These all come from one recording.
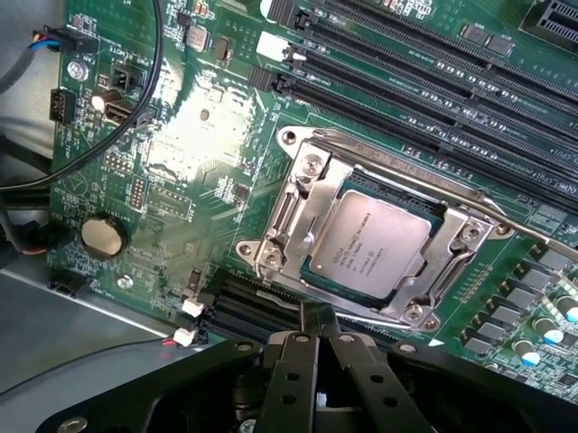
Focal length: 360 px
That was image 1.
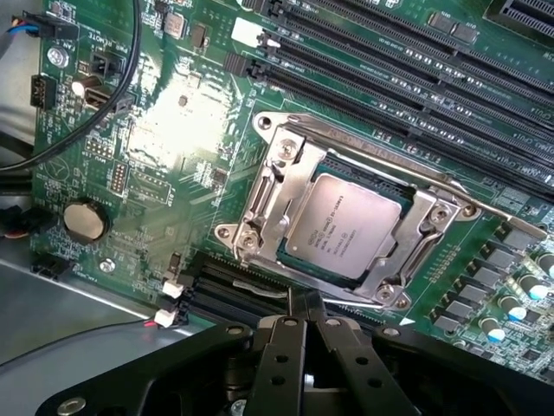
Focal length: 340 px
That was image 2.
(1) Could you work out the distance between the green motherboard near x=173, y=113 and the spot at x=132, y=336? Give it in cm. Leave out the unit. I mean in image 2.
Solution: 11.3
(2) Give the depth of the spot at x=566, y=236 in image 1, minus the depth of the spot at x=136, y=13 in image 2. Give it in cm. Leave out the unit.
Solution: 2.7
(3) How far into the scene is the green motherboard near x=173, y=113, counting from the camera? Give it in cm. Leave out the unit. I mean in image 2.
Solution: 14.1
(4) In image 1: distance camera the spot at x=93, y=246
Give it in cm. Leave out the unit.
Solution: 17.0
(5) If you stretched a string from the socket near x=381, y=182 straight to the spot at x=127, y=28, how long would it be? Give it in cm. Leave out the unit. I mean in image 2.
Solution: 11.6
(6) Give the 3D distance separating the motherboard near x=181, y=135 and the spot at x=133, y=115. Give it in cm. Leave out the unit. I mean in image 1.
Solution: 2.6
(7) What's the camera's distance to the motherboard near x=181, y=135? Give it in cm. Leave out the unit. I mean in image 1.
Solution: 14.5
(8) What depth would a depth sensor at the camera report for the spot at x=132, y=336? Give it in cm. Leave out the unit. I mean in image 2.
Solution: 17.2
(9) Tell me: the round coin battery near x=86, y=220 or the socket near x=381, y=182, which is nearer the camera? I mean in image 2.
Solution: socket
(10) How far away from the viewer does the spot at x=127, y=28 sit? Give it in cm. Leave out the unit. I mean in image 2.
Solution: 12.9
